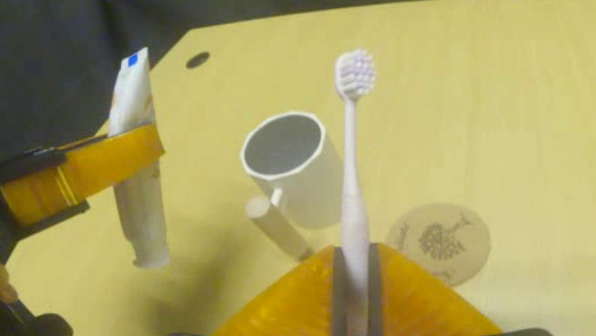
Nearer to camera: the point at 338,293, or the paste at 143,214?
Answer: Measured from the camera, the closer of the point at 338,293 and the paste at 143,214 is the point at 338,293.
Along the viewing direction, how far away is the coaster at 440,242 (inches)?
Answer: The camera's distance to the coaster at 440,242 comes out to 12.8 inches.
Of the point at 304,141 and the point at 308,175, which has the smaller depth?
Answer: Comparing the point at 304,141 with the point at 308,175, the nearer to the camera is the point at 308,175.
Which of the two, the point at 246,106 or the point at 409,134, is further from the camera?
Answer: Of the point at 246,106 and the point at 409,134, the one sitting further away is the point at 246,106.
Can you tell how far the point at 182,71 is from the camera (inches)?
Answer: The point at 182,71 sits 29.9 inches from the camera.
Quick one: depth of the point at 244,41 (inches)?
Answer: The point at 244,41 appears at a camera distance of 29.2 inches.
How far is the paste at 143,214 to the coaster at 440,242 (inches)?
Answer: The 3D distance between the paste at 143,214 and the coaster at 440,242 comes to 10.3 inches.
